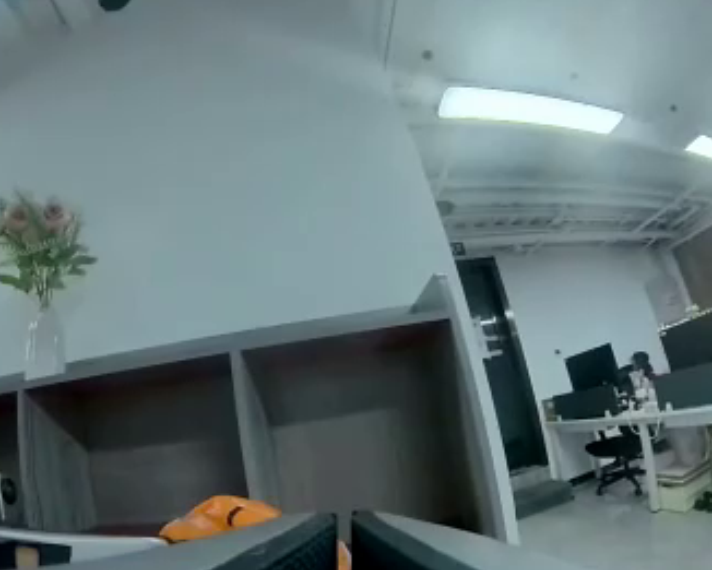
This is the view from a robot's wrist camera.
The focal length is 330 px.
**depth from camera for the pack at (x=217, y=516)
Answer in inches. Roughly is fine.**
6 in

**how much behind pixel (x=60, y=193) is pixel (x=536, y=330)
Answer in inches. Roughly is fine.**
110 in

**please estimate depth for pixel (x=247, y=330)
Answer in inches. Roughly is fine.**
19 in

